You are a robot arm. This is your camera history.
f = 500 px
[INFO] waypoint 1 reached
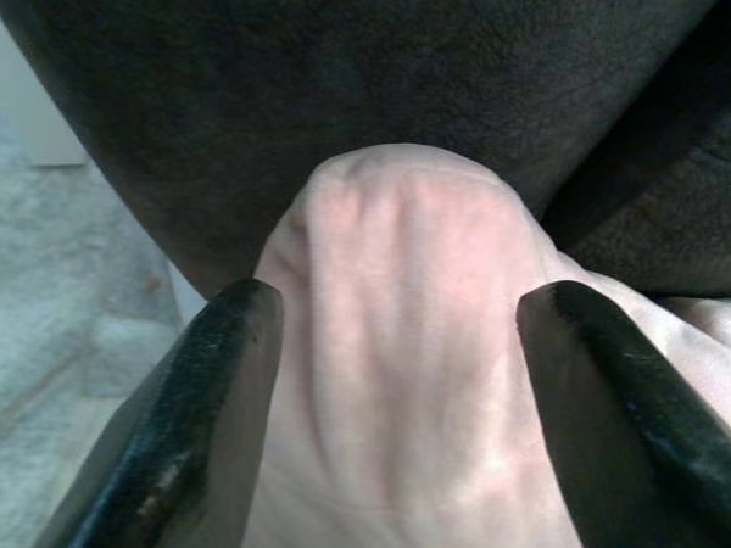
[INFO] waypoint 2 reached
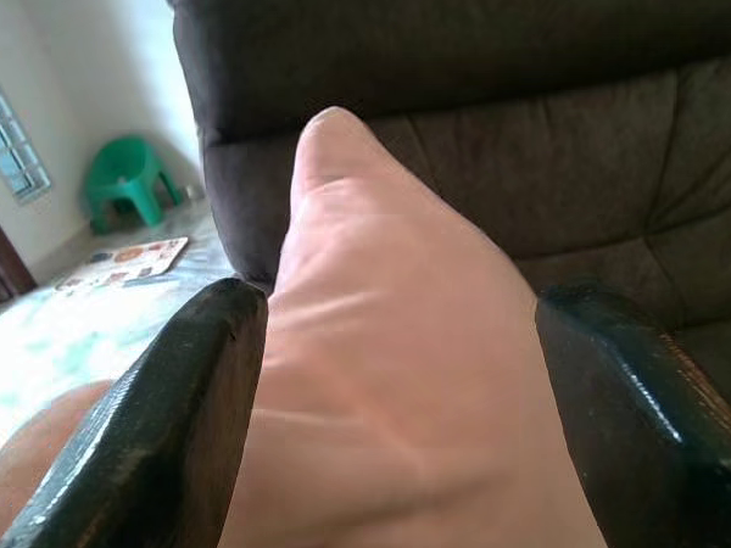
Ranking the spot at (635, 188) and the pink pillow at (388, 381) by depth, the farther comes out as the spot at (635, 188).
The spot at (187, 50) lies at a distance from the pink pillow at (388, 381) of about 564 mm.
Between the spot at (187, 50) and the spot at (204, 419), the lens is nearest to the spot at (204, 419).
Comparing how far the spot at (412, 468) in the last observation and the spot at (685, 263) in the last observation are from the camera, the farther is the spot at (685, 263) in the last observation.
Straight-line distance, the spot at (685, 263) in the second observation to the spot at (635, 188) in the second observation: 115 mm.
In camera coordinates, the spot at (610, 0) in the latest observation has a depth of 524 mm.
